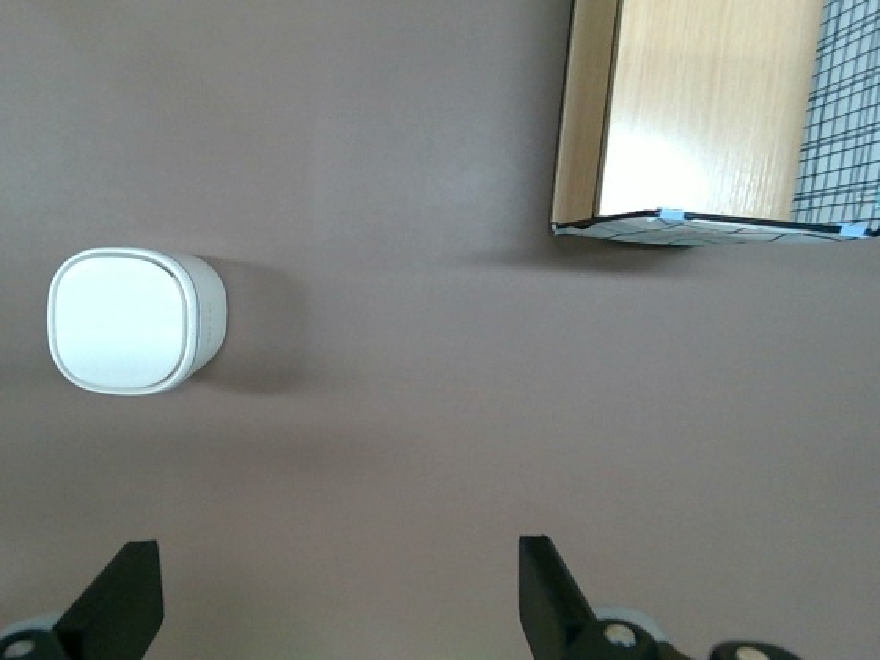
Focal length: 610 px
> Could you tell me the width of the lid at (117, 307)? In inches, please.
Approx. 4.7 inches.
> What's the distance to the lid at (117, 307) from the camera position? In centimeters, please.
Approx. 52.2 centimeters.
